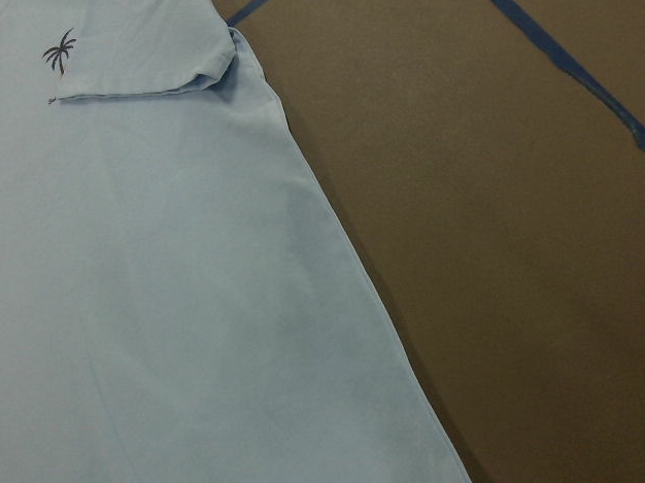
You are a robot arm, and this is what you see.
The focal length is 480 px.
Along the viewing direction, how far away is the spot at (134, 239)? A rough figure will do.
Roughly 34 centimetres.
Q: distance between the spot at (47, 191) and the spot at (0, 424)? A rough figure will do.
Roughly 18 centimetres.
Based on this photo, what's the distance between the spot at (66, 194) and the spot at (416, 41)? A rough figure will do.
Roughly 29 centimetres.
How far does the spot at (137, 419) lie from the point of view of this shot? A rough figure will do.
Roughly 30 centimetres.
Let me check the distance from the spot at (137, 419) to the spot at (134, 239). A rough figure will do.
Roughly 12 centimetres.
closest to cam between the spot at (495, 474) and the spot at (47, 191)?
The spot at (495, 474).
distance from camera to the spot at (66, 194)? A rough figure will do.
Roughly 38 centimetres.
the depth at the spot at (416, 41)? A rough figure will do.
Roughly 31 centimetres.
